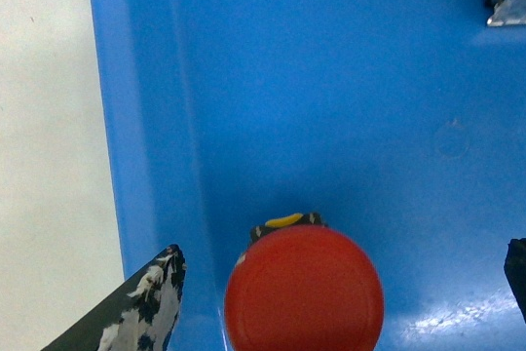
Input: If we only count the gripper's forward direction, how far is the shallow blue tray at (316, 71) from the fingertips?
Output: 10.4 centimeters
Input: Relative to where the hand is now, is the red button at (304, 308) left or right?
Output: Left
